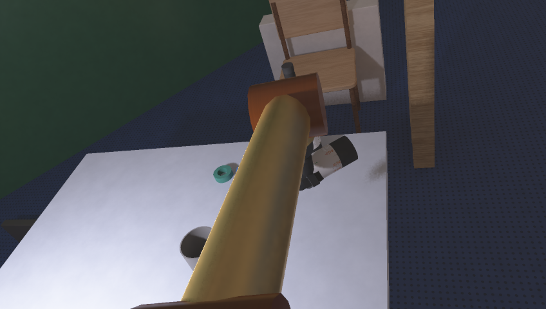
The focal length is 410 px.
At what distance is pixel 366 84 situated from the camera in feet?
8.719

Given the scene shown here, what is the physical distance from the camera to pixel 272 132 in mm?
510

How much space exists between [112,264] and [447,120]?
2.043m

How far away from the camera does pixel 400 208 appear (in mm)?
2032

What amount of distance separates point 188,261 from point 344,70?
1625 mm

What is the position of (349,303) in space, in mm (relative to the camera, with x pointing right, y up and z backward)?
(157, -307, -837)

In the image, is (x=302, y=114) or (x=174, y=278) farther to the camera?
(x=174, y=278)

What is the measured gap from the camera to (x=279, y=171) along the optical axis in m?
0.440

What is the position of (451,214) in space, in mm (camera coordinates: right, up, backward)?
(851, -284, -1931)

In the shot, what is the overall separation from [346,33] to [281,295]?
88.59 inches

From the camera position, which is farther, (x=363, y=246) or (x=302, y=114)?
(x=363, y=246)

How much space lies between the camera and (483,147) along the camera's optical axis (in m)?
2.185

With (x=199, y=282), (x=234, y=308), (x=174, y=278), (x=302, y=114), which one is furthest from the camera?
(x=174, y=278)

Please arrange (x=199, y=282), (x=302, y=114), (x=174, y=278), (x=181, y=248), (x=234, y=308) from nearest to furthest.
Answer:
(x=234, y=308) → (x=199, y=282) → (x=302, y=114) → (x=181, y=248) → (x=174, y=278)

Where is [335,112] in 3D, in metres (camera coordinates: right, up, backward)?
(0.426, 0.286, -2.755)

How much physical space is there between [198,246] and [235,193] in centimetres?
62.8

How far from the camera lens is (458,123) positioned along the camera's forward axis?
7.770 feet

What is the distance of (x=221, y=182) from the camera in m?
1.213

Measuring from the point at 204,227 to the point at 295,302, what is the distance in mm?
269

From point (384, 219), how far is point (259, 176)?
0.626 m

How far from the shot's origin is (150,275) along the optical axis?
1.026 metres

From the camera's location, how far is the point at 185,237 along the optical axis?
0.949m

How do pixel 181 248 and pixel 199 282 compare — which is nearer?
pixel 199 282
